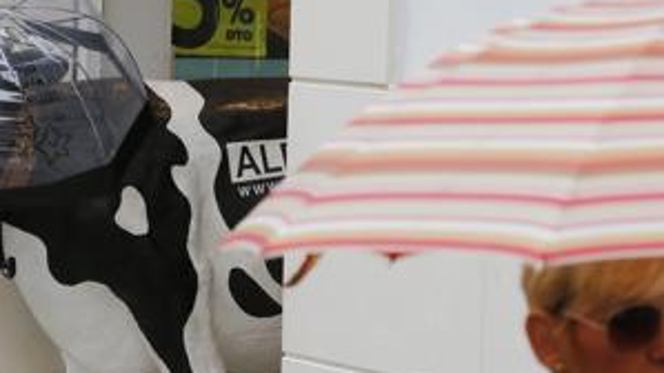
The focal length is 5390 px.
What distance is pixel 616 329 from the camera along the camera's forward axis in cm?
660

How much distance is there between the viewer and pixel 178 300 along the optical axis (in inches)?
639

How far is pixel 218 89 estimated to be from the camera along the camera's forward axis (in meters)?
16.5

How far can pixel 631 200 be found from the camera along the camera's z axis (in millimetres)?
5956

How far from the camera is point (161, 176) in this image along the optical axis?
16099 millimetres

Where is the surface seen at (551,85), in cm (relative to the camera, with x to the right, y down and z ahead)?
(26, -12, 637)

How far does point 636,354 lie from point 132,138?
907cm

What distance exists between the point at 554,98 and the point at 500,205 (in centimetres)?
28

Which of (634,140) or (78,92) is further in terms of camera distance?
(78,92)

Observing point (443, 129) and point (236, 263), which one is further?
point (236, 263)

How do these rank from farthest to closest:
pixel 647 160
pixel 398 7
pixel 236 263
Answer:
pixel 236 263 → pixel 398 7 → pixel 647 160

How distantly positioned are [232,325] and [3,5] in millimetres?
1311

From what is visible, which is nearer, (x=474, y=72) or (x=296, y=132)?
(x=474, y=72)

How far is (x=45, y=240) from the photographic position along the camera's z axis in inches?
644

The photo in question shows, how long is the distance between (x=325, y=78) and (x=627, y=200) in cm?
802

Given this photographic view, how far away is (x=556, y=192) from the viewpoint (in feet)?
19.7

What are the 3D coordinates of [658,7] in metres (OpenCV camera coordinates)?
(0.39, -0.22, 6.49)

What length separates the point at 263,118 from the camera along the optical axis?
16.4 meters

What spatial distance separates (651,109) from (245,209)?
1029 centimetres

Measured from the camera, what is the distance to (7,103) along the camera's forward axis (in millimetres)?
15117

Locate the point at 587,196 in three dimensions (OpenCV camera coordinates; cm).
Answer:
(28, 1, 595)

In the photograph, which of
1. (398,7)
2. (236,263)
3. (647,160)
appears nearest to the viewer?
(647,160)

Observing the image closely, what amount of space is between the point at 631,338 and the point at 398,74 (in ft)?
22.9
